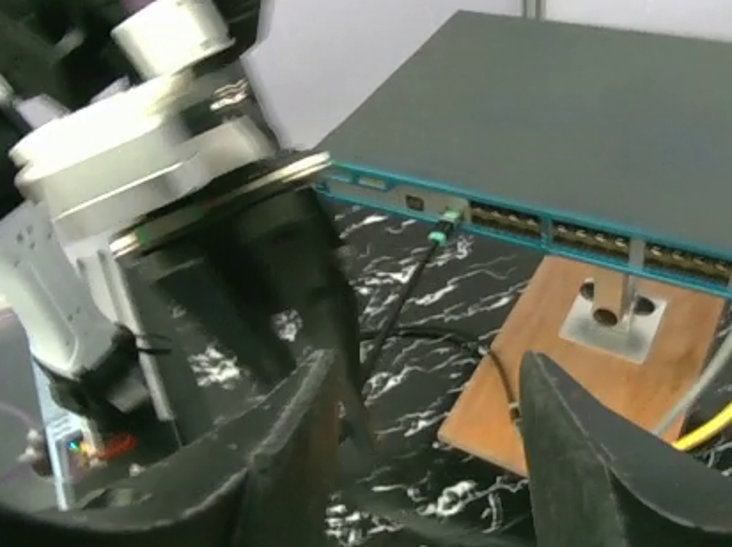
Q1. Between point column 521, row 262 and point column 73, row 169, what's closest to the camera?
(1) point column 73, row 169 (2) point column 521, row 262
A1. (1) point column 73, row 169

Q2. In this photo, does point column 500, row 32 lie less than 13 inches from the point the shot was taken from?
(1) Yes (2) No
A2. (2) No

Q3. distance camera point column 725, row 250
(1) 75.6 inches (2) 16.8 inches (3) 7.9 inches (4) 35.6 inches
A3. (2) 16.8 inches

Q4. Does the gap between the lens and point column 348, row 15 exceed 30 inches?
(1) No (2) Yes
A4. (2) Yes

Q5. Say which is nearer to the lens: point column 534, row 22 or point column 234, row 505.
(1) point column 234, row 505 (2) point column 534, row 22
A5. (1) point column 234, row 505

